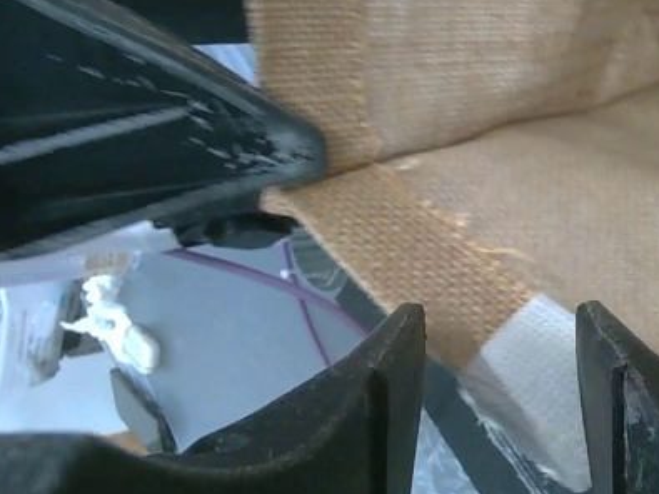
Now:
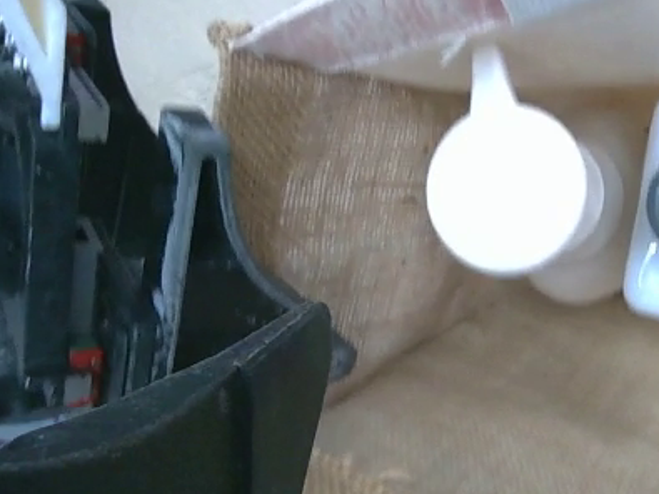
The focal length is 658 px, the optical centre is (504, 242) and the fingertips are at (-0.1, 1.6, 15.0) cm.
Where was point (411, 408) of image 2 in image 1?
[546, 163]
